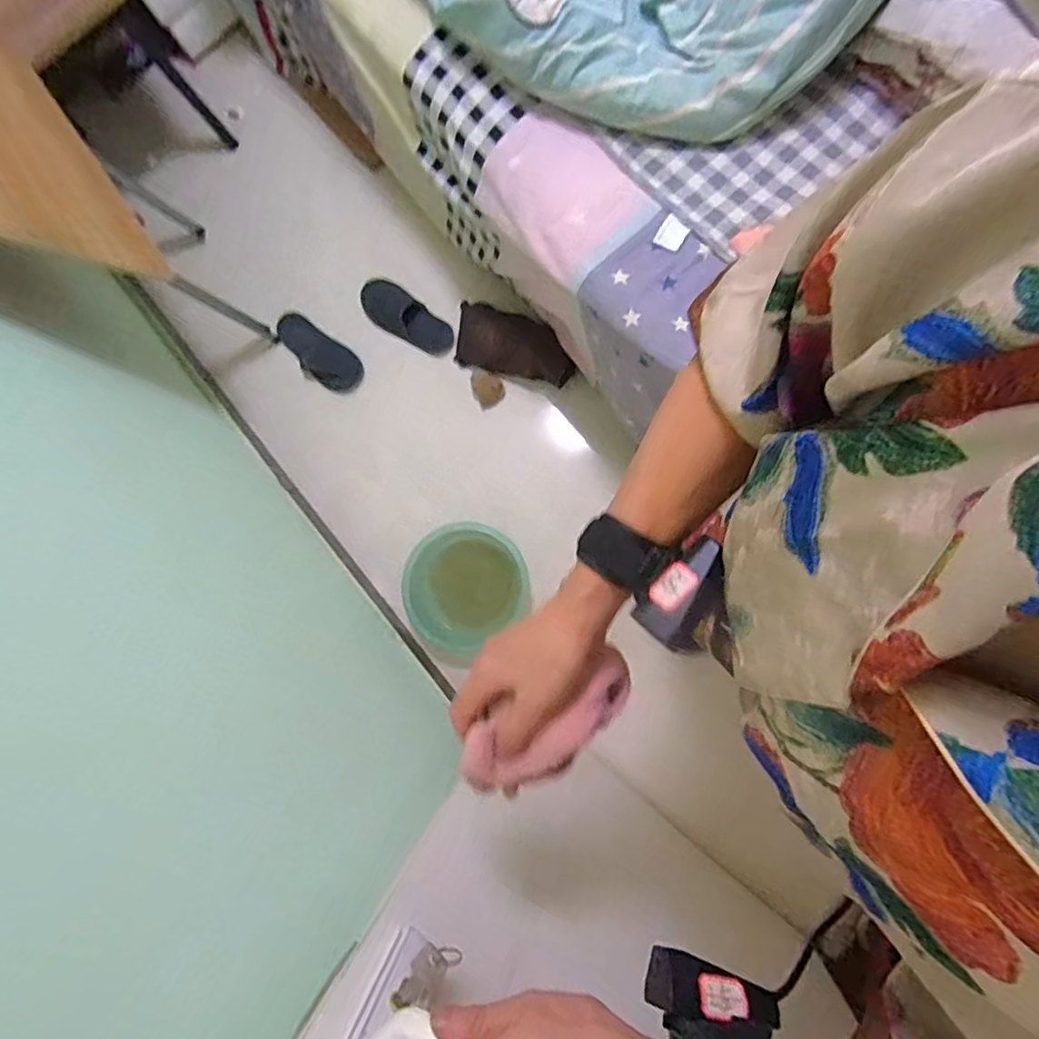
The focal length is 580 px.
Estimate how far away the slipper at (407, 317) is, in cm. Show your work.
Edge pixels: (362, 287), (451, 350)
Actual size parallel to the image plane ~ 27.8 cm
Apparent size = sqrt((451 - 362)**2 + (350 - 287)**2) = 109 px
Depth = focal length * actual size / apparent size = 580 * 27.8 / 109 = 147.9 cm
